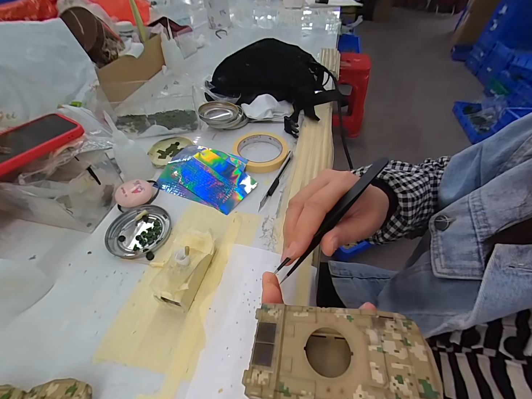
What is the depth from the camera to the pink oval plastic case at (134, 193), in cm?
33.1
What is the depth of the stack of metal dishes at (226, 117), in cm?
46.6
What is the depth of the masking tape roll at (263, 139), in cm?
40.3
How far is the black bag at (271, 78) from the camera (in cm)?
51.1
